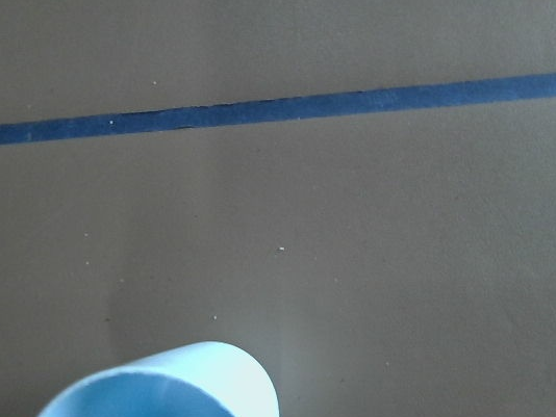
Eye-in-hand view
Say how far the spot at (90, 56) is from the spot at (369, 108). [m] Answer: 0.132
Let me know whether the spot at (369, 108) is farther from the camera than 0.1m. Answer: yes
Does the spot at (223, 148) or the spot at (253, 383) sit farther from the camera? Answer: spot at (223, 148)
